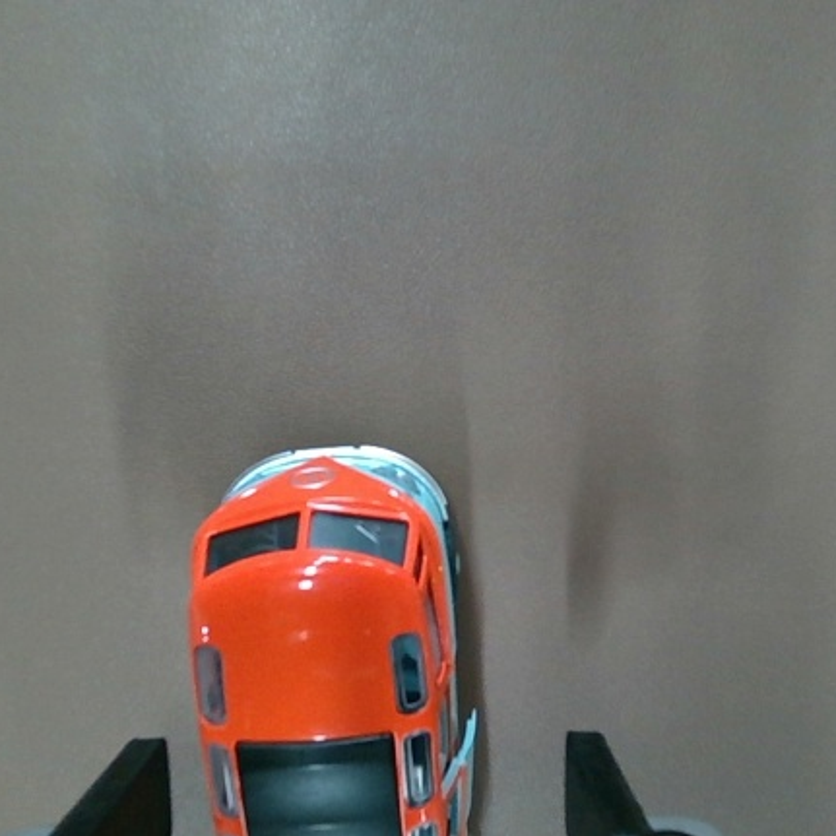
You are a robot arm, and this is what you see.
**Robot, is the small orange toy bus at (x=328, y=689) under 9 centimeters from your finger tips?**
yes

